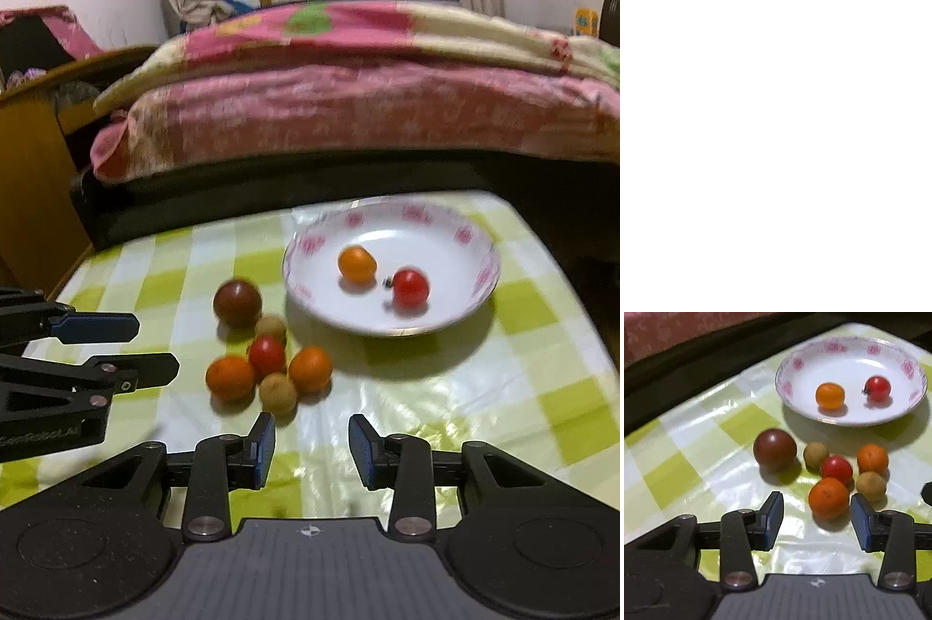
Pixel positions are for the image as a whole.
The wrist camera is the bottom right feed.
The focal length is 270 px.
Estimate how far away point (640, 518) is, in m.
0.220
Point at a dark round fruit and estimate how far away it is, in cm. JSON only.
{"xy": [774, 450], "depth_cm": 24.4}
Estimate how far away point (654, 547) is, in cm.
7.1
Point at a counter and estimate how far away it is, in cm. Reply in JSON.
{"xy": [699, 460], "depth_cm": 27.6}
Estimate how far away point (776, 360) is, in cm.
38.3
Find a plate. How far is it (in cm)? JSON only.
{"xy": [910, 369], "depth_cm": 33.0}
